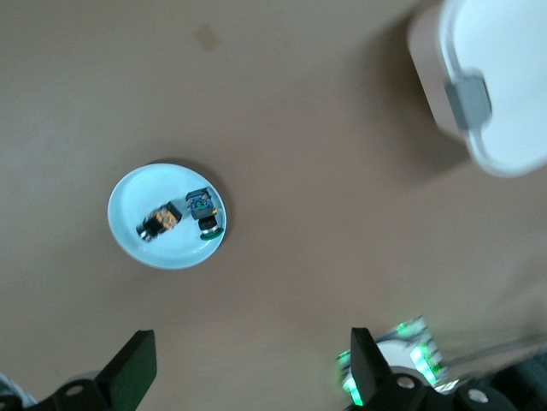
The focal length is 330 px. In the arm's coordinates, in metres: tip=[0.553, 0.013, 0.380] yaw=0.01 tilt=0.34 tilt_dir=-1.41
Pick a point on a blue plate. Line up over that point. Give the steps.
Blue plate: pixel (155, 184)
Spot straight below the gripper: (254, 147)
Gap right in the image ≈ -0.162 m
Gap up in the image ≈ -0.051 m
Image right, in the arm's axes = (cos(yaw), sin(yaw)) = (cos(0.01), sin(0.01)) = (1.000, 0.010)
Image up, in the arm's axes = (-sin(yaw), cos(yaw)) = (-0.010, 1.000)
Move = gap right * image right + gap up * image up = -0.162 * (1.000, 0.010) + (-0.051) * (-0.010, 1.000) = (-0.161, -0.053) m
Goal = tip + move = (0.553, 0.013) + (-0.161, -0.053) = (0.392, -0.040) m
Length of the move = sqrt((-0.161)^2 + (-0.053)^2) = 0.169 m
Lined up before moving (within 0.02 m)? 0.169 >= 0.02, so no
